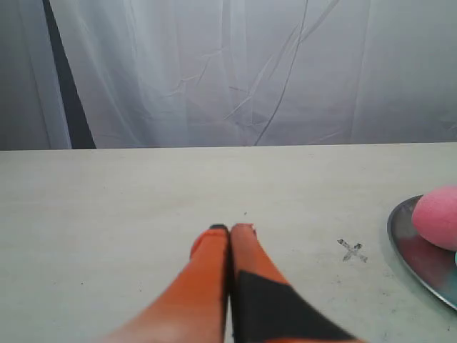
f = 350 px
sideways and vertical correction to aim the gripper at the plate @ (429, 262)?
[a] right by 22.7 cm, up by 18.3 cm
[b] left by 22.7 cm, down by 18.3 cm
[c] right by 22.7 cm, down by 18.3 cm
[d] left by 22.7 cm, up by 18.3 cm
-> [c] right by 22.7 cm, down by 18.3 cm
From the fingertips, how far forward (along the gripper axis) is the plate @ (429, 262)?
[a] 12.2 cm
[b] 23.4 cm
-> [b] 23.4 cm
